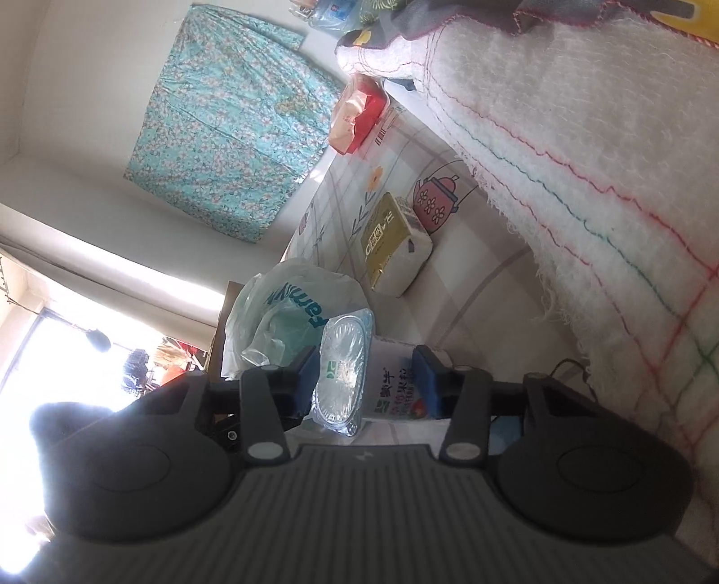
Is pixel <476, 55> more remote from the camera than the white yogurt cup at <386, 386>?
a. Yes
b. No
a

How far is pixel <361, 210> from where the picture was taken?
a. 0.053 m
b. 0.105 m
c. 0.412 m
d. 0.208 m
c

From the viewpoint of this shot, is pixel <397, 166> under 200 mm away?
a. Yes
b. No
b

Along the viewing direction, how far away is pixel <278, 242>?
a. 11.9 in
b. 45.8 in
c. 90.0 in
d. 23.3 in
c

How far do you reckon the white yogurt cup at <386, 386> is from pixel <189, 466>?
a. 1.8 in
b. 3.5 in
b

